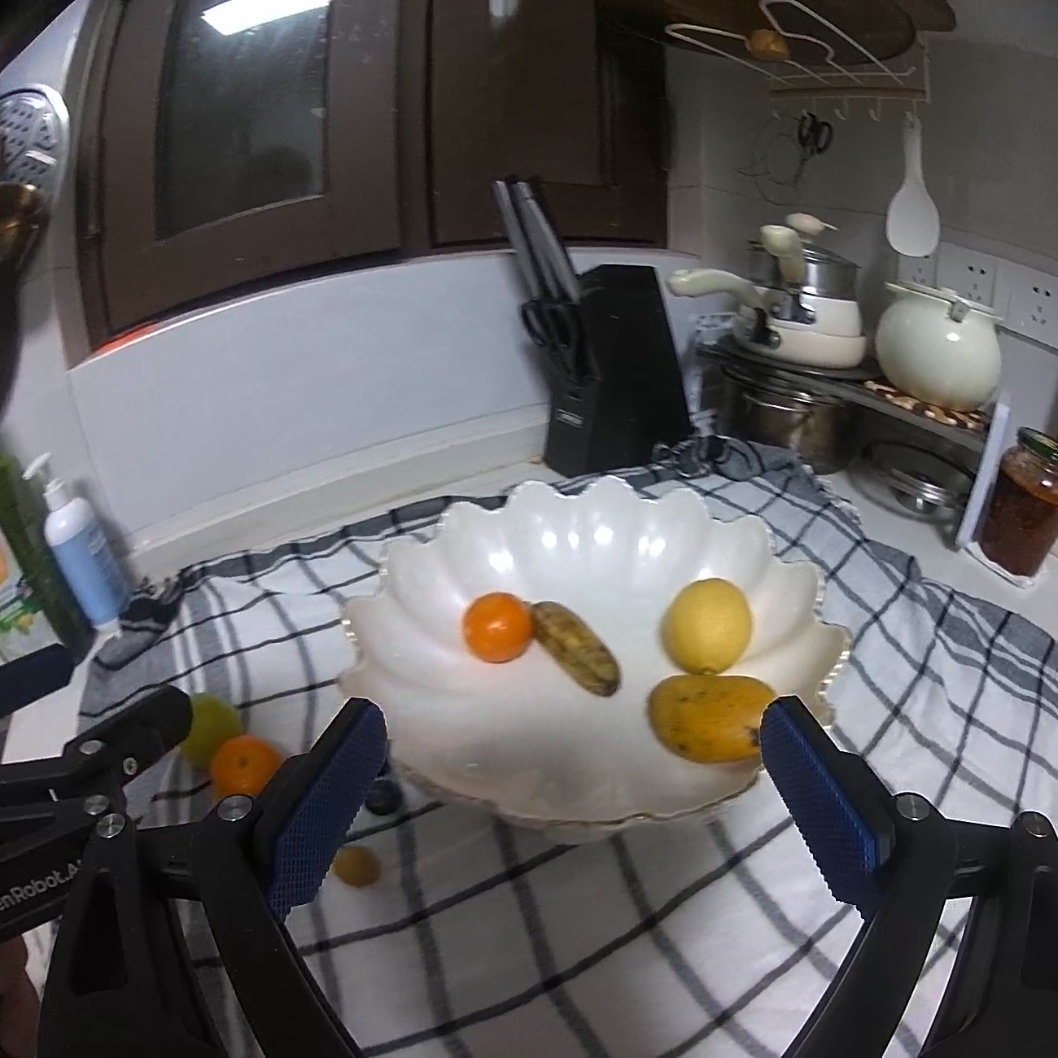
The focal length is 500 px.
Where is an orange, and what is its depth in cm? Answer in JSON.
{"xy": [496, 627], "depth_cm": 30.3}
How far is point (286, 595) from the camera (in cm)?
38.0
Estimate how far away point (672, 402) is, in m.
0.540
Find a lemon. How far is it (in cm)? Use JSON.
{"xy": [706, 626], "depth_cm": 28.1}
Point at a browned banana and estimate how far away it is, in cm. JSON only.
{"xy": [574, 647], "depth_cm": 29.4}
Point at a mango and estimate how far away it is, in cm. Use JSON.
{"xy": [707, 718], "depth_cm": 23.5}
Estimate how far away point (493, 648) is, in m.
0.304
